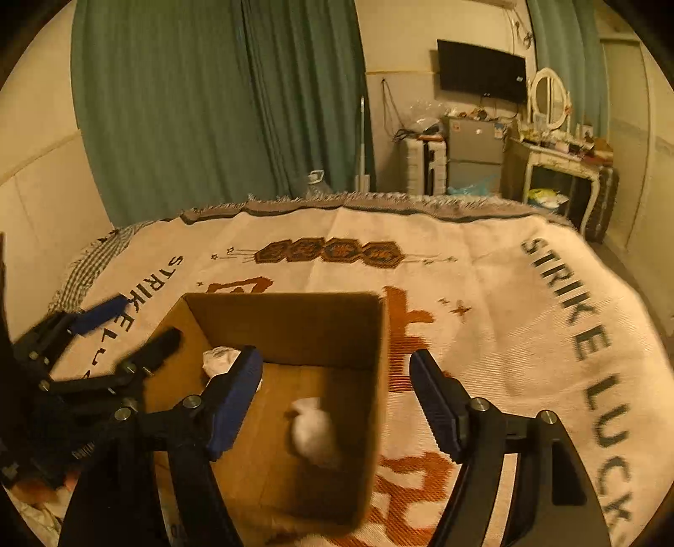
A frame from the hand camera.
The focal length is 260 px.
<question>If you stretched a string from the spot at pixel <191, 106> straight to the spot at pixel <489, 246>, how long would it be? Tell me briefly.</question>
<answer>63.4 in or so.</answer>
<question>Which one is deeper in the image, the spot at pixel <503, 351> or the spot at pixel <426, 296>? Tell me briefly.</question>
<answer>The spot at pixel <426, 296>, I'd say.</answer>
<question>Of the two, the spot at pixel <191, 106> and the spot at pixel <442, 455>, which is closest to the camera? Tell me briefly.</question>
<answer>Looks like the spot at pixel <442, 455>.</answer>
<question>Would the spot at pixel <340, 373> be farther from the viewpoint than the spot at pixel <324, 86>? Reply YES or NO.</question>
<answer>NO</answer>
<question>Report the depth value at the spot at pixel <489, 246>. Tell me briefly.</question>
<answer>Roughly 14.7 in.</answer>
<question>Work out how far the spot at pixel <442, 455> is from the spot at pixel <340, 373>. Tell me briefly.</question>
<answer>Roughly 5.6 in.</answer>
